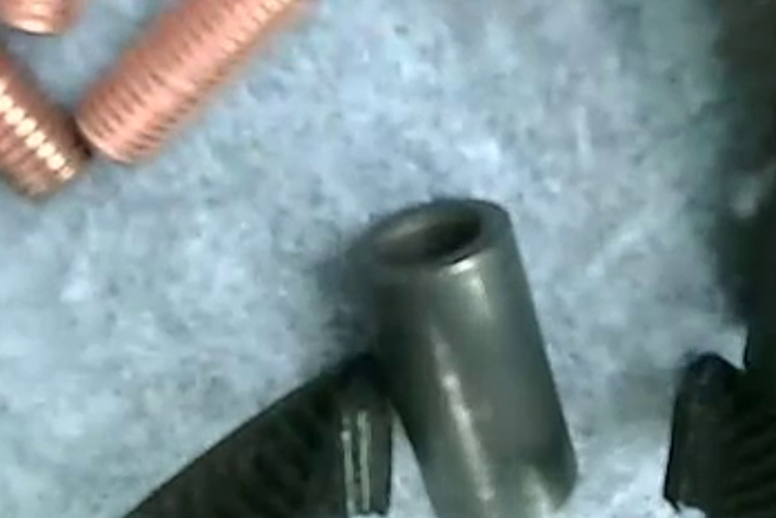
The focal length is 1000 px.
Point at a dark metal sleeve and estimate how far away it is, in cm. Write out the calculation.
Pixel: (470, 365)
Opposite edges: (389, 390), (543, 349)
Span in the image = √((543 - 389)² + (390 - 349)²) = 159 px
True span ≈ 1.7 cm
Depth = focal length · true span / span in the image = 1000 · 1.7 / 159 = 10.7 cm
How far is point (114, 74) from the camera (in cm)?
10.0
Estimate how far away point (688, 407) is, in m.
0.11
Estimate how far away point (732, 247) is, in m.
0.11
